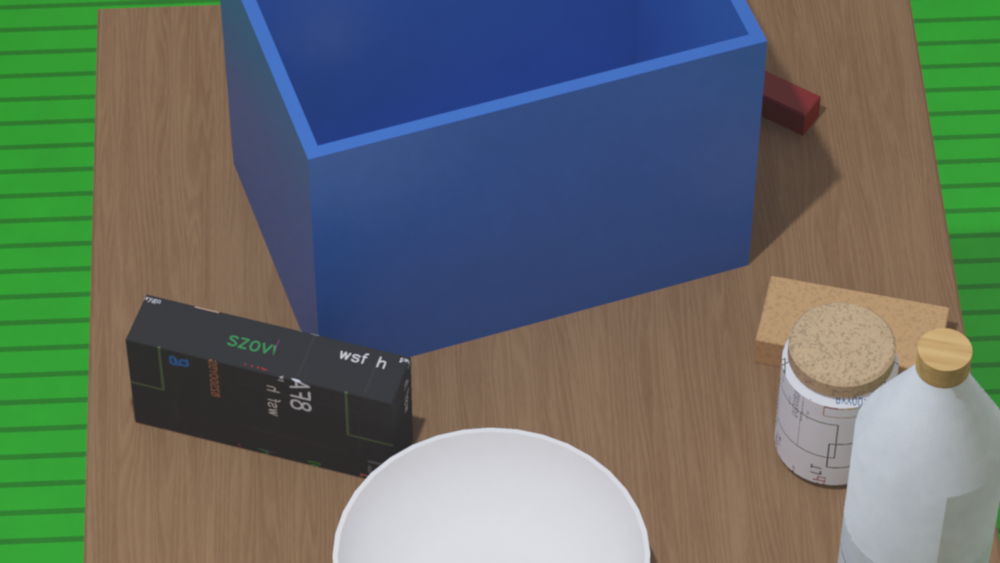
Which one is more distant from the lens: the bottle at column 925, row 464 or the block at column 788, row 104?
A: the bottle
B: the block
B
What's the camera depth reading for the jar at column 829, row 386?
A: 6.20 metres
B: 2.30 metres
C: 10.19 metres
D: 3.78 metres
B
How far off is the box at column 268, row 387 from whoever took this picture?
A: 2.34 metres
B: 4.85 metres
C: 10.05 metres
A
How far does point column 143, row 383 lie from the point of view of this shot?
A: 1.32 metres
B: 2.37 metres
B
Estimate the real-world distance between the block at column 788, row 104 and the box at column 268, row 387.
A: 0.45 metres
B: 0.81 metres
A
I want to know how far point column 229, row 326 is from the jar at column 829, row 386.
A: 0.38 metres
B: 0.22 metres
C: 0.13 metres
A
Distance of point column 736, row 211 from the lens?
A: 3.76 metres
B: 2.44 metres
C: 1.59 metres
B
Q: distance between point column 184, row 337 and point column 450, row 271?
A: 0.03 metres
B: 0.18 metres
C: 0.05 metres
D: 0.10 metres
B
